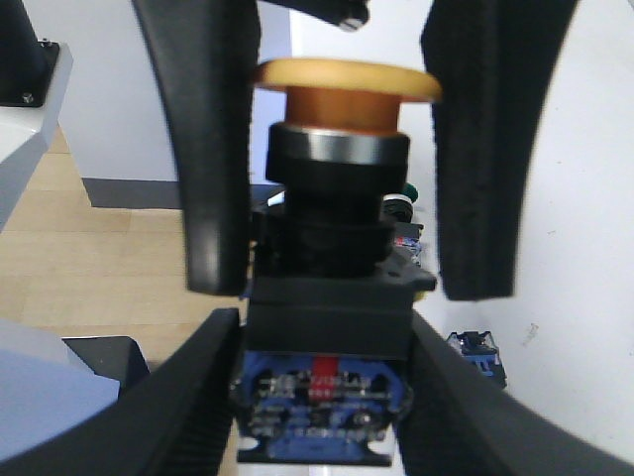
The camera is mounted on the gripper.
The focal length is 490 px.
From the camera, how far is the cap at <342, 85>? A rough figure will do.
85 millimetres
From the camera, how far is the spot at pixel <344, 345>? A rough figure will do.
97 millimetres
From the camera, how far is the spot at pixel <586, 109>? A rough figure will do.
535 millimetres
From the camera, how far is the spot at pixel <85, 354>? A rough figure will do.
903 millimetres
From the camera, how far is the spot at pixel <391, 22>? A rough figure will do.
580 millimetres
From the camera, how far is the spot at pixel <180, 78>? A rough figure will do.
76 millimetres
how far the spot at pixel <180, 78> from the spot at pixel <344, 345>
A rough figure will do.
57 millimetres
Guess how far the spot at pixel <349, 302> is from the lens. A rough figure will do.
95 millimetres
